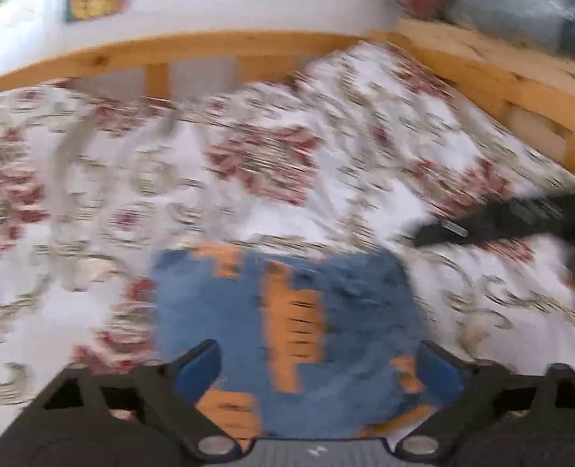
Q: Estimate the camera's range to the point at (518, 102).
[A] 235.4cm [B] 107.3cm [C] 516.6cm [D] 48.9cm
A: D
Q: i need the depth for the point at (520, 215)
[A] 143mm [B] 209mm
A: A
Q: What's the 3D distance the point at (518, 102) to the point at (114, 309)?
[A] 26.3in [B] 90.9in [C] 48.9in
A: A
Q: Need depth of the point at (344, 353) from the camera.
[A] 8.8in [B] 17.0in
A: A
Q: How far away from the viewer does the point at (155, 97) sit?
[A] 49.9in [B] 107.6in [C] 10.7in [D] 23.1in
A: D
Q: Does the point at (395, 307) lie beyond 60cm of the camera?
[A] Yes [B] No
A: B
